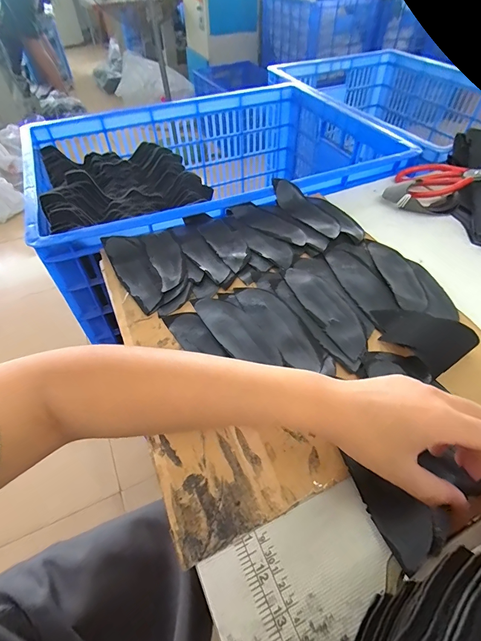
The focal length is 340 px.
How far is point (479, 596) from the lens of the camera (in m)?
0.167

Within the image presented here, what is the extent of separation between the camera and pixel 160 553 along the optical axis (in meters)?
0.377

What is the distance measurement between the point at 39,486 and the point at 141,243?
90.0cm

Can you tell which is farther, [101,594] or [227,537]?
[101,594]

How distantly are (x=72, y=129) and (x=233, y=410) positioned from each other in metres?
0.790

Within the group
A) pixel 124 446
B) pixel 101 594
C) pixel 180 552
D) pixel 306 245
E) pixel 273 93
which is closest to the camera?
pixel 180 552

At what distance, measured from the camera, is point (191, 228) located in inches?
20.04

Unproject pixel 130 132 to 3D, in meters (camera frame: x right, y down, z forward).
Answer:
(-0.262, -0.448, 0.813)

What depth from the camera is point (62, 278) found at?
50.6cm

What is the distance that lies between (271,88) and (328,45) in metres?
1.731

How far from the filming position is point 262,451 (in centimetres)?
29.0

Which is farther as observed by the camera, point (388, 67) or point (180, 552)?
point (388, 67)

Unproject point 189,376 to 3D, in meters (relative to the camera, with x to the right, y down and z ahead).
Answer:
(-0.036, 0.040, 0.241)

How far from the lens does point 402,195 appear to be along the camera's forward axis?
0.524 meters

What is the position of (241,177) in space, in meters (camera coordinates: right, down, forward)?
(0.003, -0.425, 1.011)

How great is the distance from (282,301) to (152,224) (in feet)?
0.752

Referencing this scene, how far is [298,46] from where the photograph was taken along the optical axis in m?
2.276

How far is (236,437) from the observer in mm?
300

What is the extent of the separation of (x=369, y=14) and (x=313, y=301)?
264.2 cm

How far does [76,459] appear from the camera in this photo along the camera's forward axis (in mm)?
1020

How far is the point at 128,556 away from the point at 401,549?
0.288 metres

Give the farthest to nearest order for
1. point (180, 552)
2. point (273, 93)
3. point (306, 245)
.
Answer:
point (273, 93) → point (306, 245) → point (180, 552)

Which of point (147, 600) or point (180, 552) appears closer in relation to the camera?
point (180, 552)
